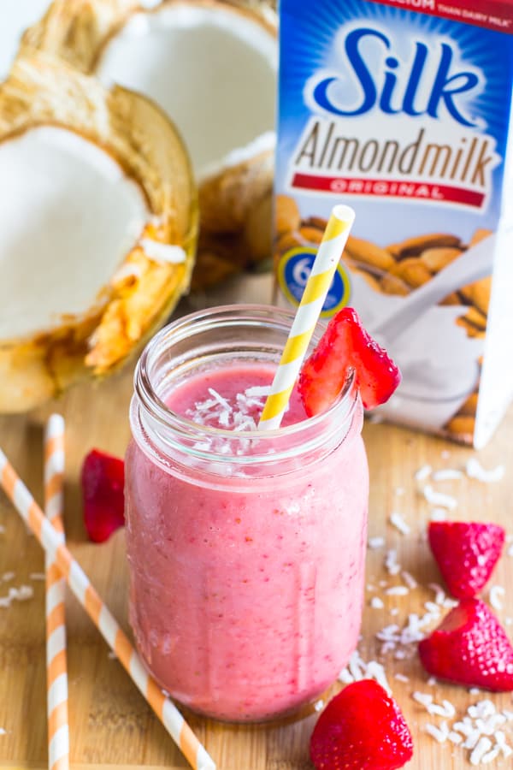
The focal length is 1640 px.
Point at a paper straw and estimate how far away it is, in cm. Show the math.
Pixel: (308, 315)
Edges: (267, 428), (345, 207)
Size in pixels = √((345 − 267)² + (428 − 207)²) = 234 px
Physical size ≈ 7.0 cm
Depth = focal length × physical size / size in pixels = 1640 × 7.0 / 234 = 49.1 cm
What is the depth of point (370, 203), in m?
0.642
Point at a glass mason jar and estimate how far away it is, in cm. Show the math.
Pixel: (242, 531)
Edges: (218, 309), (262, 719)
Size in pixels = √((262 − 218)² + (719 − 309)²) = 412 px
Physical size ≈ 13.2 cm
Depth = focal length × physical size / size in pixels = 1640 × 13.2 / 412 = 52.5 cm
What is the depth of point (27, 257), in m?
0.714
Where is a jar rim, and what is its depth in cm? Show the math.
Pixel: (238, 321)
Edges: (138, 360), (357, 398)
Size in pixels = √((357 − 138)² + (398 − 360)²) = 222 px
Physical size ≈ 6.9 cm
Depth = focal length × physical size / size in pixels = 1640 × 6.9 / 222 = 51.0 cm
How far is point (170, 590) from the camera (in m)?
0.531
